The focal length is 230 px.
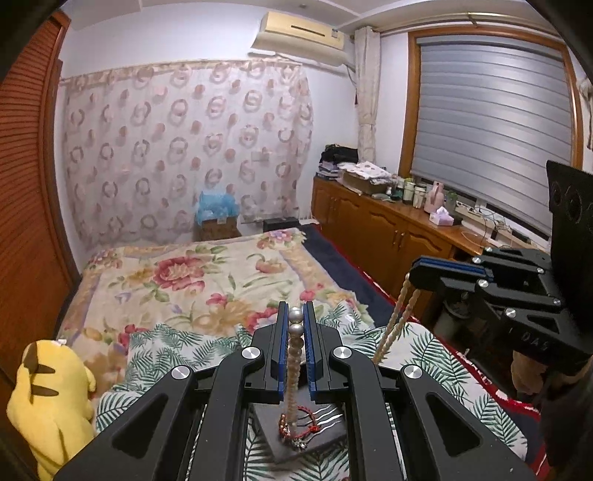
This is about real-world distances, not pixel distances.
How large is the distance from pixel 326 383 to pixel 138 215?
6.789ft

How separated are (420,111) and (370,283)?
1.569m

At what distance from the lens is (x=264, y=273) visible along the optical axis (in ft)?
3.576

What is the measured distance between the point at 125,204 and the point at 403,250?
2194mm

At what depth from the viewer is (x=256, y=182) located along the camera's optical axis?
1.980m

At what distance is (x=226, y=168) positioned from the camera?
182.3cm

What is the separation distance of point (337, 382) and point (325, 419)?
0.958 feet

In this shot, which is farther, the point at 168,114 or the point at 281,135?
the point at 281,135

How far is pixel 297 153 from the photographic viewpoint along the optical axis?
2001 millimetres

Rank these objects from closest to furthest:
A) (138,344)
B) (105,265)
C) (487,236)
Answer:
(138,344), (105,265), (487,236)

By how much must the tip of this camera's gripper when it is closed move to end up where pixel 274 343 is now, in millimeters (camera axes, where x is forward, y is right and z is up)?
(-45, -9, -2)

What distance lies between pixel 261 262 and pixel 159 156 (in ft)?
4.181

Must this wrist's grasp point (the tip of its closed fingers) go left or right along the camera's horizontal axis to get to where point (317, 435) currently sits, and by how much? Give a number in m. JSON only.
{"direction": "right", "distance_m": 0.031}

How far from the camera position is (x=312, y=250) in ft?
4.339

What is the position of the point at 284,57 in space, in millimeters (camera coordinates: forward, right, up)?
(1489, -105, 1755)

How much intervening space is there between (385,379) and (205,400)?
0.065 meters

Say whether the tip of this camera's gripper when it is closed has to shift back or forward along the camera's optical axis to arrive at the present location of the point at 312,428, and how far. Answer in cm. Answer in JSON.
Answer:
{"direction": "forward", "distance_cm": 12.2}

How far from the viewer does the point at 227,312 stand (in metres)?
0.822

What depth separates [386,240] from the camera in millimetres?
1542

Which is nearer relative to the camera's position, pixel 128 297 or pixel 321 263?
pixel 128 297

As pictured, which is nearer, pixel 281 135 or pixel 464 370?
pixel 464 370

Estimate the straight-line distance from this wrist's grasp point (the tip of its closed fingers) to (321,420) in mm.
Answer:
261

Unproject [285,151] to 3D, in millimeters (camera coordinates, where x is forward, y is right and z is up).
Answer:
(1944, -97, 917)

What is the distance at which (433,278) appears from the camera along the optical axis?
124 mm

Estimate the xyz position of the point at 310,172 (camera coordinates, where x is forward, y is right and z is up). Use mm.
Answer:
(2181, 142, 799)

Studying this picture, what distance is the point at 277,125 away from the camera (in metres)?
1.796

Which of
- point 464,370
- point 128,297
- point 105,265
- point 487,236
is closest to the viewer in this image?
point 464,370
